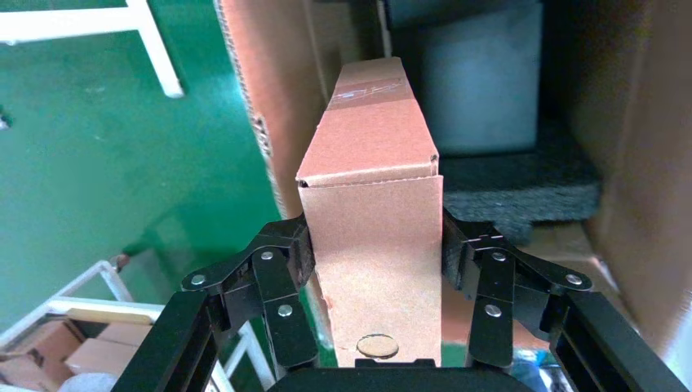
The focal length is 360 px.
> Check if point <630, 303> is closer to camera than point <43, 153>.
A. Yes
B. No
A.
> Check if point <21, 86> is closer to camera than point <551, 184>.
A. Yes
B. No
B.
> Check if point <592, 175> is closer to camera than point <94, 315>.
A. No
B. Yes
B.
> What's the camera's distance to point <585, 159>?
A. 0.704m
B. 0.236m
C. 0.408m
C.
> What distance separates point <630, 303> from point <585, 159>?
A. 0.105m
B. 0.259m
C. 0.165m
C.
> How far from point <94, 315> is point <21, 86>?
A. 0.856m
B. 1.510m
A.
